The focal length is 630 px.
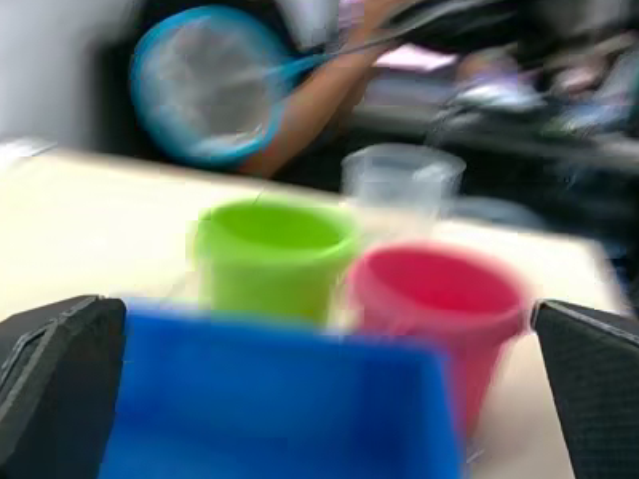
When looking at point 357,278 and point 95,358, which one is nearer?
point 95,358

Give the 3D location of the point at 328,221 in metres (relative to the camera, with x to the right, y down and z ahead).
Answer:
(0.005, -0.012, 0.434)

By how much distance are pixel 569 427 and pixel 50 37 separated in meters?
0.965

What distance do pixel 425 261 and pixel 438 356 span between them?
11.3 centimetres

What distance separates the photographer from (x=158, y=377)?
0.334m

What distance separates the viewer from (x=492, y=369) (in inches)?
14.12

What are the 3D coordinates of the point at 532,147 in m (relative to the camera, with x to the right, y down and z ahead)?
(0.405, -0.174, 1.225)

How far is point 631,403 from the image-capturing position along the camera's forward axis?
74 millimetres

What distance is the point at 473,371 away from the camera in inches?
13.66

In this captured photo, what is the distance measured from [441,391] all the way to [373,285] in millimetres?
126

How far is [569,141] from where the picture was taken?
1198mm

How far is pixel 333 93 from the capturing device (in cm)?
100.6

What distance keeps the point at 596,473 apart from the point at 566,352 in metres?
0.018

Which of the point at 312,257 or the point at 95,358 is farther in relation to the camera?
the point at 312,257

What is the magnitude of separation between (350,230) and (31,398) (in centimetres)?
35.8

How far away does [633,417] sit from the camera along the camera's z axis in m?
0.073

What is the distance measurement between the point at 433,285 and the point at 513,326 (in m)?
0.085

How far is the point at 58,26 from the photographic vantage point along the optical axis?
2.995 feet

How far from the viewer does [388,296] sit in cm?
41.7

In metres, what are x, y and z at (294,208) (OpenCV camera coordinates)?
(-0.019, -0.021, 0.443)
